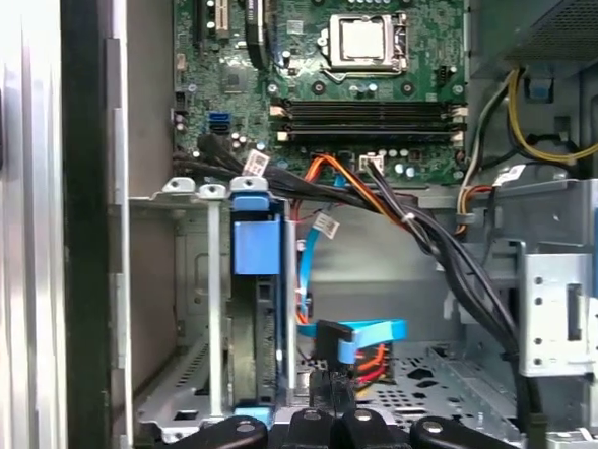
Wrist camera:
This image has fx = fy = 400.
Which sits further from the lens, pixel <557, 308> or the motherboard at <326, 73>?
The motherboard at <326, 73>.
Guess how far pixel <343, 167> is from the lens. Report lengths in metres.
0.293 m.
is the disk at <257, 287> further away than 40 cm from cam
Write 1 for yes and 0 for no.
0
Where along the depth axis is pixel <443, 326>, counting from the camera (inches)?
14.0 in.
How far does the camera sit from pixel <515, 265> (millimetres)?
344 mm.
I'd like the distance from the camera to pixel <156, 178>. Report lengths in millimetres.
288 mm.
